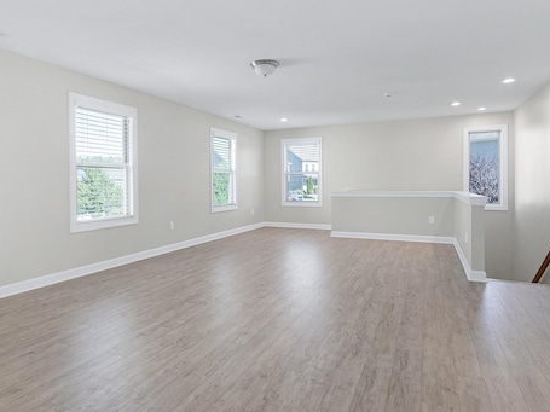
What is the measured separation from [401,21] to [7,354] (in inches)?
153

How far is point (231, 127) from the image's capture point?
7.54 m

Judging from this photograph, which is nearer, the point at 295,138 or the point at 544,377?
the point at 544,377

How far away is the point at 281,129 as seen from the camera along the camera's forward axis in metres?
8.71

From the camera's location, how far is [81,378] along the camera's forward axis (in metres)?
2.07

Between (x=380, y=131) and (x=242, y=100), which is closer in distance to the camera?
(x=242, y=100)

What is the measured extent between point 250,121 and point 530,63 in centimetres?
497

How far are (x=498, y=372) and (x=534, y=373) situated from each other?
20 cm

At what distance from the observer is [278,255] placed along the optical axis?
5520mm

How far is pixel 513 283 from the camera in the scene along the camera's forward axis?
4.08 metres

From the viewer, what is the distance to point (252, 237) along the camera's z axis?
7.28 meters

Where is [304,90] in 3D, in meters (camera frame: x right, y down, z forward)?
(0.42, -1.71, 5.12)

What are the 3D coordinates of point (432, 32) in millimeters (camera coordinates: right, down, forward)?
(1415, -1576, 3162)

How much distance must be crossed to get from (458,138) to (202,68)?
5593 millimetres

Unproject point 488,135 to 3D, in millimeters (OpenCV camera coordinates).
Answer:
(4228, -1404, 7083)

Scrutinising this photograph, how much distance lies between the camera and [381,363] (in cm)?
228

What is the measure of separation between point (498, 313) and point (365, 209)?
13.4 ft

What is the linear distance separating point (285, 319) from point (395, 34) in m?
2.72

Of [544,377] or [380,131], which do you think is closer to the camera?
[544,377]

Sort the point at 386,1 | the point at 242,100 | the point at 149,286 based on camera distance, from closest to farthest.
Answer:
the point at 386,1
the point at 149,286
the point at 242,100

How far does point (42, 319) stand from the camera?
9.69ft

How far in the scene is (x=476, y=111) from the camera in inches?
271

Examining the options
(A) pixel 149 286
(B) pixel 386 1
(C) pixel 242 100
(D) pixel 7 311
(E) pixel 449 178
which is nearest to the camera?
(B) pixel 386 1
